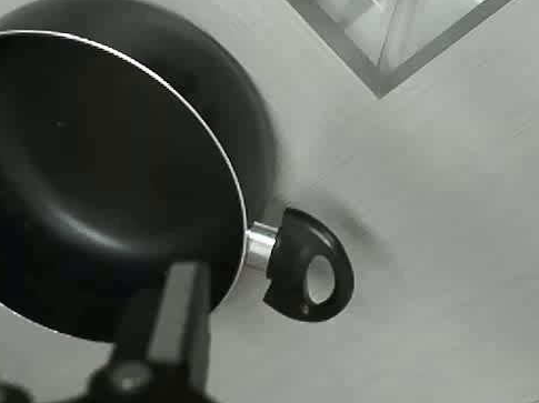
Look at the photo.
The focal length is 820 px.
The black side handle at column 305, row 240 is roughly 5.4 centimetres across.
